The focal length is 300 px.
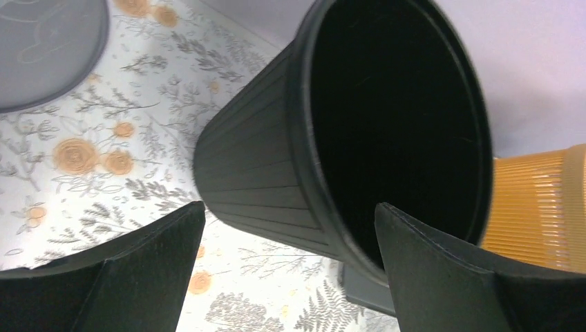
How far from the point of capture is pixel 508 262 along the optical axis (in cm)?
7.7

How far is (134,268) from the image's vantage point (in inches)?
3.34

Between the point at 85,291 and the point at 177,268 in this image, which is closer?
the point at 85,291

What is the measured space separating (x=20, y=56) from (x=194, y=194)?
21.3 centimetres

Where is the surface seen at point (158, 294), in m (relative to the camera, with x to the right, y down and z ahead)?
(-0.046, 0.042, 0.100)

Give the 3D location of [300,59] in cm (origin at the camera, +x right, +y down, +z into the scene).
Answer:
(0.3, -5.9, 16.0)

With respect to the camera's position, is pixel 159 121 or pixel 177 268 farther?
pixel 159 121

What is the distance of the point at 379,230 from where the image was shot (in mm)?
142

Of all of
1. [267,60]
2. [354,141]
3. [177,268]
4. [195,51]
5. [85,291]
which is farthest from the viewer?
[267,60]

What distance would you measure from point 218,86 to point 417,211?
1.006 ft

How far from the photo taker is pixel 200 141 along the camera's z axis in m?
0.371

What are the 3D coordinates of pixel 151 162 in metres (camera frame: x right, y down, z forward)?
(-0.173, -0.009, 0.357)

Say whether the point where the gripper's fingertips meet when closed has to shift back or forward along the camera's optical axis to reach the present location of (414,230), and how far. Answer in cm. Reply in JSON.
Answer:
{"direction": "back", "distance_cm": 4.6}

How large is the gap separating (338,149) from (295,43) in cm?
21.4

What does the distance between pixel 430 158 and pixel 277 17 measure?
299 mm

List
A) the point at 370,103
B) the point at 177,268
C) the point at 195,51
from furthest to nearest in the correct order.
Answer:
the point at 195,51 > the point at 370,103 > the point at 177,268

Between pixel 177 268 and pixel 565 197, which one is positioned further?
pixel 565 197

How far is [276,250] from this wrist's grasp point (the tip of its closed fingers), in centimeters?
31.7

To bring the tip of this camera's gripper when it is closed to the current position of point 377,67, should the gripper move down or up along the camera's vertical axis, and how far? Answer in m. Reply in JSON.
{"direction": "up", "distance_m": 0.122}

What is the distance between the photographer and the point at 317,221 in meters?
0.166

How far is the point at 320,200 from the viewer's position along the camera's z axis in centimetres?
15.7

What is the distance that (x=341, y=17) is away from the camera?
23.7cm

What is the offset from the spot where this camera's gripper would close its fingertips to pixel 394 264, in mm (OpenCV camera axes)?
(43, 20, -28)

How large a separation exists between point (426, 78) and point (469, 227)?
150 millimetres

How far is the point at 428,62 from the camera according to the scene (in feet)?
0.942

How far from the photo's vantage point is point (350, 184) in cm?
36.7

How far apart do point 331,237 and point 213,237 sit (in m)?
0.267
